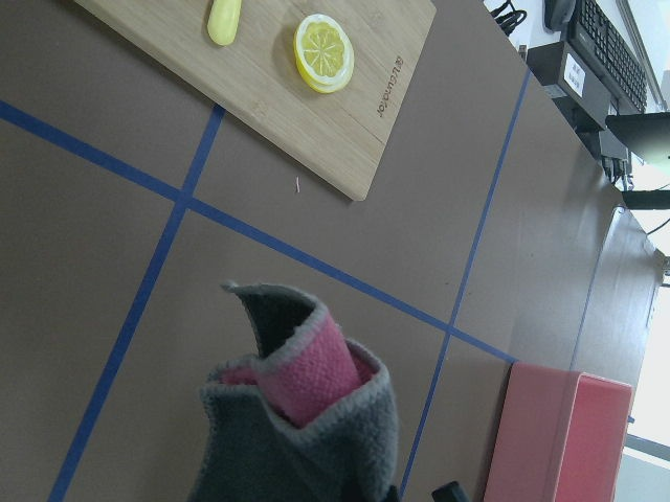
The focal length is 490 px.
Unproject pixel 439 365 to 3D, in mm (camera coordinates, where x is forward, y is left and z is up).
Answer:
(621, -132, -143)

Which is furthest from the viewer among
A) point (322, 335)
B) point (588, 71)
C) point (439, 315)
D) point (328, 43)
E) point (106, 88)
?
point (588, 71)

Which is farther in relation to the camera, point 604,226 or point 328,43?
point 604,226

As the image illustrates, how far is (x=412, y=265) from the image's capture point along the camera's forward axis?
57.1 cm

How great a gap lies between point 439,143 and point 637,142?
0.504m

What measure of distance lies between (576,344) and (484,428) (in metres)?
0.308

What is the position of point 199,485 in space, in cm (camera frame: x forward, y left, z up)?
(18.3, 5.1, -8.8)

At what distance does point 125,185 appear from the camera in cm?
35.2

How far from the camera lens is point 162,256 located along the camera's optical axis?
375mm

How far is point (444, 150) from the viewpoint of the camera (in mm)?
592

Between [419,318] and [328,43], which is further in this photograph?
[419,318]

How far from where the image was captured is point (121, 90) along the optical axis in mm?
346

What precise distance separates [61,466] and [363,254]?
1.053ft

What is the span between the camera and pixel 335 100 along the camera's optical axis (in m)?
0.456

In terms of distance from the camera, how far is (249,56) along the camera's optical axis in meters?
0.392

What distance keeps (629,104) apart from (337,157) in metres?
1.005

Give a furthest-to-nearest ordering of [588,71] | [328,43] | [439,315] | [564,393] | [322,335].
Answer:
[588,71], [564,393], [439,315], [328,43], [322,335]

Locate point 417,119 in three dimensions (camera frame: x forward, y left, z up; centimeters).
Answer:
(55.4, -9.3, 15.3)

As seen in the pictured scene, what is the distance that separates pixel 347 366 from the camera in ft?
0.494

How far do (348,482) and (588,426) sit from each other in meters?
0.859

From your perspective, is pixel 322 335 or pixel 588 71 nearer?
pixel 322 335

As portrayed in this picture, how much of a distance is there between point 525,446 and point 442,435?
14.0 cm

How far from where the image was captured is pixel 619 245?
3.266 ft
